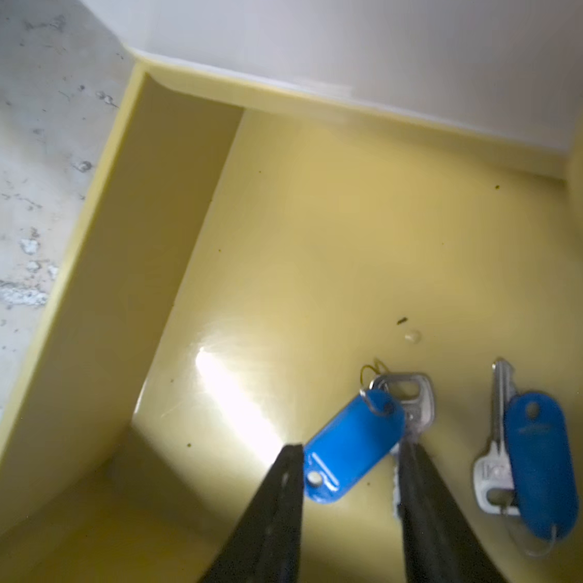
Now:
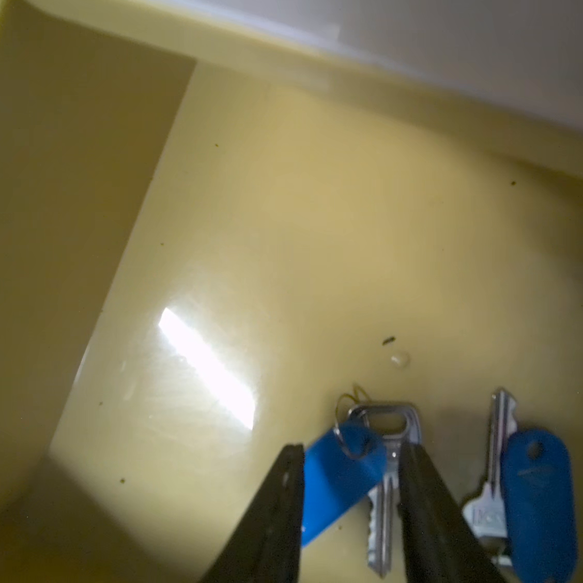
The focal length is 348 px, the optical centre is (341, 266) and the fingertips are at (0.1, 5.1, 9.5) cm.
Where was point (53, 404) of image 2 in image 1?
[136, 383]
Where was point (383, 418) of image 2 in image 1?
[401, 386]
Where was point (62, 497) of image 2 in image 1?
[141, 459]
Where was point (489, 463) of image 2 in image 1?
[494, 423]
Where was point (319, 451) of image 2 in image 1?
[348, 414]
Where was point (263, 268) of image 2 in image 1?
[299, 265]
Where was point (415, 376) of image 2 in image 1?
[426, 350]
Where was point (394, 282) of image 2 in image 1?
[405, 272]
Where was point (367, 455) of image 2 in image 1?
[389, 414]
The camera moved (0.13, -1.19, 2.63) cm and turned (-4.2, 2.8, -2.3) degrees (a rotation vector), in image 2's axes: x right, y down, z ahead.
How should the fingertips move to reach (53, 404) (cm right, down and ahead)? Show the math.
Match in image 1: (136, 383)
Lens distortion: small
With the camera's turn undone = (136, 383) rotated by (4.2, -2.8, 2.3) degrees = (113, 350)
Parallax in x = 113 - 53 = 60 px
Pixels from centre = 113 - 341 = -228 px
Depth = (focal length * move right - pixels from centre * move ahead) / parallax = (348 * 0.13 - (-228) * 2.63) / 60 = (45.24 - (-599.64)) / 60 = 644.88 / 60 = 10.7 cm
Right of the camera ~ -8.9 cm
Down from the camera ~ 4.0 cm
From the fingertips = (right, down, depth) - fingertips = (-8.9, 4.0, 10.7) - (0.1, 5.1, 9.5) = (-9.0, -1.1, 1.2) cm
If I closed now, would that point be between the fingertips? no
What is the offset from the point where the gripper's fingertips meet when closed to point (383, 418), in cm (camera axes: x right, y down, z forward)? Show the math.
Match in image 1: (401, 386)
Lens distortion: small
With the camera's turn undone = (401, 386) rotated by (4.2, -2.8, 2.3) degrees = (378, 359)
Parallax in y = 359 - 418 = -59 px
Pixels from centre = 359 - 266 = 93 px
Depth = (focal length * move down - pixels from centre * move ahead) / parallax = (348 * (-1.19) - 93 * 2.63) / (-59) = (-414.12 - 244.59) / (-59) = -658.71 / (-59) = 11.2 cm
Right of the camera ~ 1.4 cm
Down from the camera ~ 4.6 cm
From the fingertips = (right, down, depth) - fingertips = (1.4, 4.6, 11.2) - (0.1, 5.1, 9.5) = (1.3, -0.5, 1.7) cm
If I closed now, would that point be between the fingertips? no
